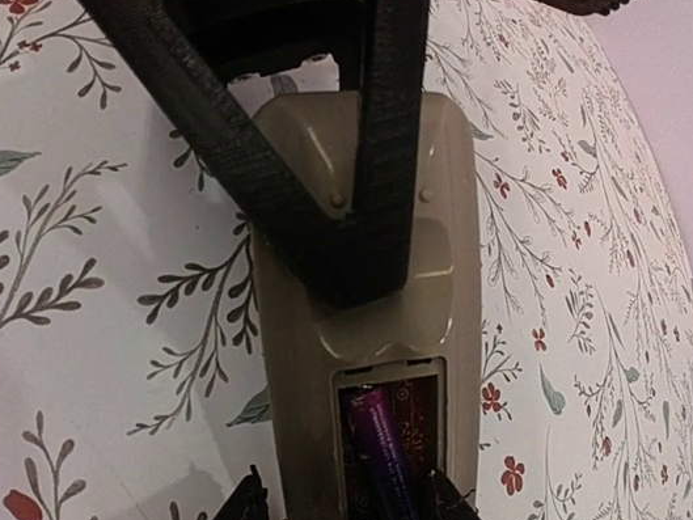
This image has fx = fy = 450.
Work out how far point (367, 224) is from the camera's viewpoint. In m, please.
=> ~0.076m.
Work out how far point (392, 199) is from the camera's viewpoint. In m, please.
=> ~0.076m.
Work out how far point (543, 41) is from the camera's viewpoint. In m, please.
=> ~0.382m.
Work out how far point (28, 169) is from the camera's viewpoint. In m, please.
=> ~0.104m.
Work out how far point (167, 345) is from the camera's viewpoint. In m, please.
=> ~0.113m.
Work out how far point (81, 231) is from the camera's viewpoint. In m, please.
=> ~0.109m.
